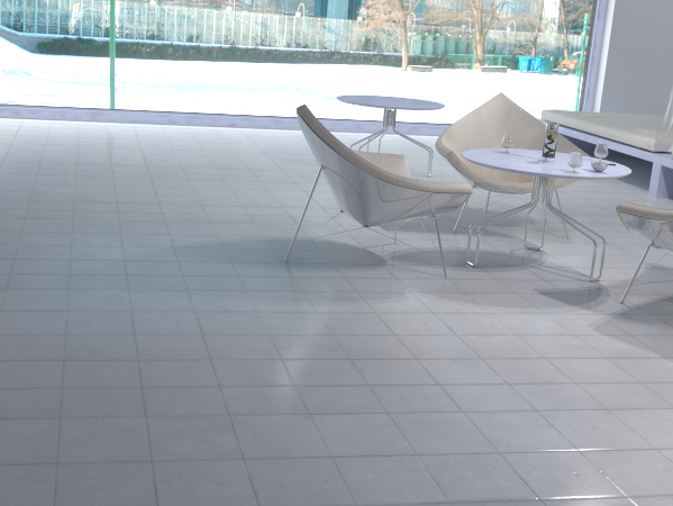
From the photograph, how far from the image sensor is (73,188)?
6.15m

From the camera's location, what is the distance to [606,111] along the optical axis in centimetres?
1031

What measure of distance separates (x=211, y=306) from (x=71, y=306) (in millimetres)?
560

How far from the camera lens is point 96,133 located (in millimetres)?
8524

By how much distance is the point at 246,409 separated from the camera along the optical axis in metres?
3.06

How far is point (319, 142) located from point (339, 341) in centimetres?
121

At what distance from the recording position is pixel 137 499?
8.09ft

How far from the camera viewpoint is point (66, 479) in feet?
8.30

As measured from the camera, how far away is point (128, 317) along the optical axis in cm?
382

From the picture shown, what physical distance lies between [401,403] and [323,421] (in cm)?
32

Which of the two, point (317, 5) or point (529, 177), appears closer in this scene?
point (529, 177)

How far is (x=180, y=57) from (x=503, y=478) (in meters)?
8.85

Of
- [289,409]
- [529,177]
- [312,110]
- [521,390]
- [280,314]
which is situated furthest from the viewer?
[312,110]

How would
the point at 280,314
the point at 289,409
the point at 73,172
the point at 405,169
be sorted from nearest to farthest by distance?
the point at 289,409
the point at 280,314
the point at 405,169
the point at 73,172

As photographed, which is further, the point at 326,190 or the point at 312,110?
the point at 312,110

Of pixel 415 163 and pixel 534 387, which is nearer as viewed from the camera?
pixel 534 387

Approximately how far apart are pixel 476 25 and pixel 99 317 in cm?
870

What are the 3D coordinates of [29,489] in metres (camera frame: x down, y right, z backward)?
(0.59, -0.77, -2.46)

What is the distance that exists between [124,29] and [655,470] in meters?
8.93

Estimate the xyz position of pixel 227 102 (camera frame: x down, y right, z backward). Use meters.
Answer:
(-1.69, -1.23, -11.13)

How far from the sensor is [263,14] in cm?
1098

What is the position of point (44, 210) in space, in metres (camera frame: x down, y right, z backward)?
(-0.23, -1.63, -5.48)

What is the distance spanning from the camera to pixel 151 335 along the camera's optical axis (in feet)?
11.9
